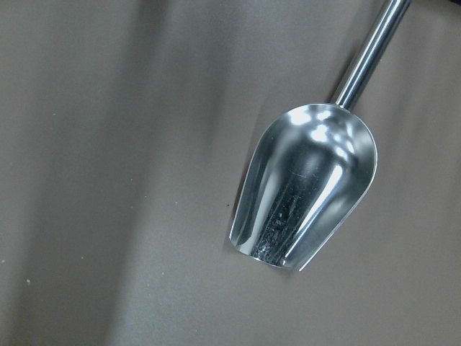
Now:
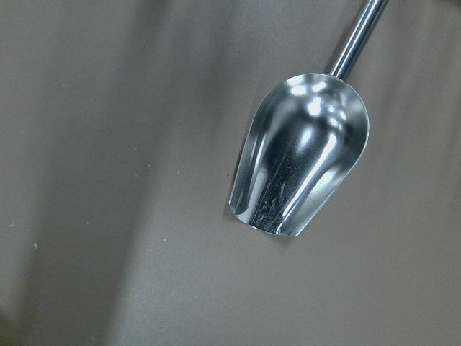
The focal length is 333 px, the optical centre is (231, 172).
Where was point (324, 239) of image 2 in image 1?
[329, 269]
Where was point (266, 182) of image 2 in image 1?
[268, 212]
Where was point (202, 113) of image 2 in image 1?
[200, 140]
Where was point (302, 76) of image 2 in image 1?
[307, 106]
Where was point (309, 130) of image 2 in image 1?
[313, 158]
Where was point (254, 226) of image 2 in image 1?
[256, 258]
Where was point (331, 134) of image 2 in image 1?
[337, 164]
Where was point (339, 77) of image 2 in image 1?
[345, 107]
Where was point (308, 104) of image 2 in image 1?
[313, 132]
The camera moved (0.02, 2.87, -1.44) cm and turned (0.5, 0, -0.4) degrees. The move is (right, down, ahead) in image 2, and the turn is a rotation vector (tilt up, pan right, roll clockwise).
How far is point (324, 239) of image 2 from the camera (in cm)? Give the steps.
Same point in image 1: (329, 269)
Lens distortion: small
Corrected for the turn = (329, 269) rotated by (-0.5, 0, 0.4) degrees = (329, 273)
Shift in y = 273 − 239 = 34 px
Pixels from centre = 273 − 172 = 101 px
Depth = (focal length × move down − pixels from centre × move ahead) / shift = (333 × 2.87 − 101 × (-1.44)) / 34 = (955.71 − (-145.44)) / 34 = 1101.15 / 34 = 32.4 cm
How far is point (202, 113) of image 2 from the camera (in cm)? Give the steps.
Same point in image 1: (200, 140)
Lens distortion: small
Corrected for the turn = (200, 140) rotated by (-0.5, 0, 0.4) degrees = (200, 143)
Shift in y = 143 − 113 = 30 px
Pixels from centre = 143 − 172 = -29 px
Depth = (focal length × move down − pixels from centre × move ahead) / shift = (333 × 2.87 − (-29) × (-1.44)) / 30 = (955.71 − 41.76) / 30 = 913.95 / 30 = 30.5 cm
